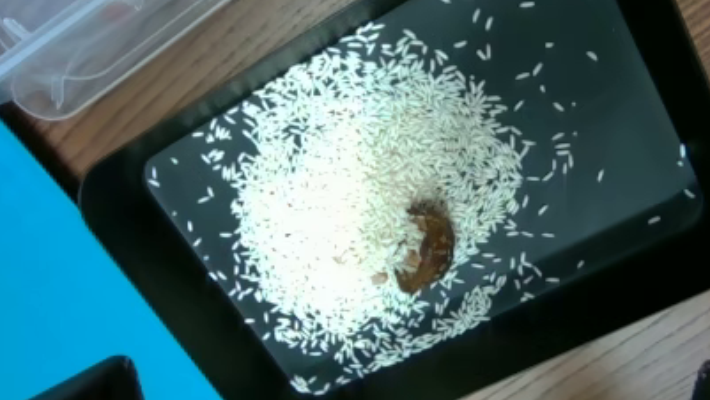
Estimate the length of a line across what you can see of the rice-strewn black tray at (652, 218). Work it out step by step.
Actual size ≈ 19.4 cm
Opposite edges: (331, 18), (541, 360)
Size in pixels = √((541 − 331)² + (360 − 18)²) = 401 px
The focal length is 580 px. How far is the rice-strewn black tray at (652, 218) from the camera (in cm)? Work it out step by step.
Distance from the camera = focal length × actual size / size in pixels = 580 × 19.4 / 401 = 28.1 cm
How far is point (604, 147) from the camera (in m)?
0.281
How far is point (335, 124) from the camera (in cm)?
28.3
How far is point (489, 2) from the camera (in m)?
0.262
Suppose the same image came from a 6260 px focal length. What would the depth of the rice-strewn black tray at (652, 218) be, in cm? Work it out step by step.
Distance from the camera = focal length × actual size / size in pixels = 6260 × 19.4 / 401 = 302.9 cm
